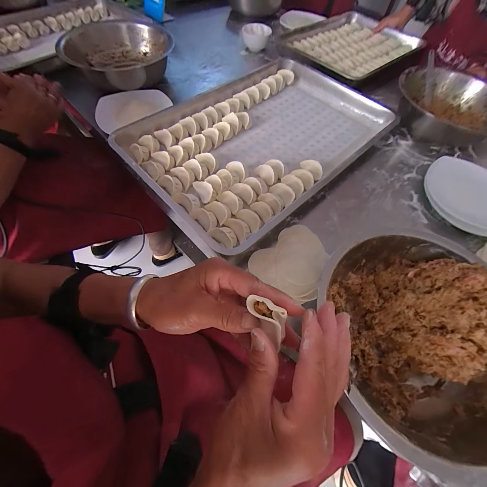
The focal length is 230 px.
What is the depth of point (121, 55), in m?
0.607
